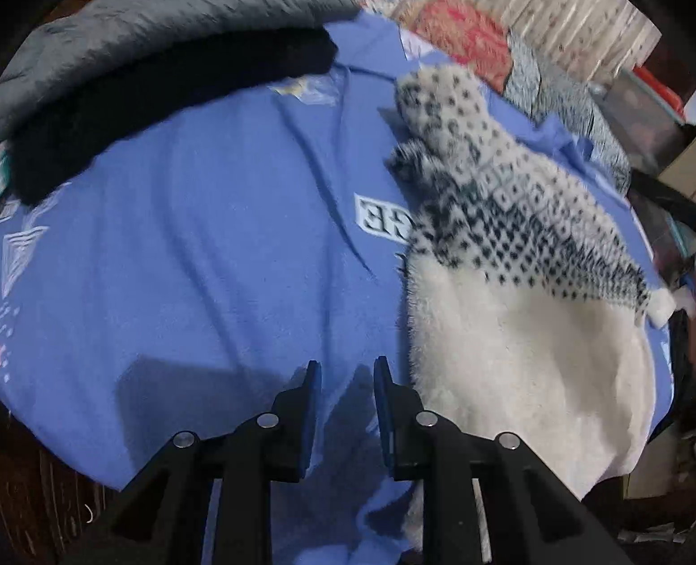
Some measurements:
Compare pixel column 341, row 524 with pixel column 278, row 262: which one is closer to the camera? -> Pixel column 341, row 524.
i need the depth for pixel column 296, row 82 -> About 0.298 m.
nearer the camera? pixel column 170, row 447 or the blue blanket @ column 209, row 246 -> Pixel column 170, row 447.
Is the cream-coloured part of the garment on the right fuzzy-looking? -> Yes, it has a soft, fuzzy texture.
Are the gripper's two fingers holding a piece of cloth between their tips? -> No, there is nothing gripped between the tips.
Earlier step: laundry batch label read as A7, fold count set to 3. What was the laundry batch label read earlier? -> Batch label A7
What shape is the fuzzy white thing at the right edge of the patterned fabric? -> It is round, like a small pom-pom.
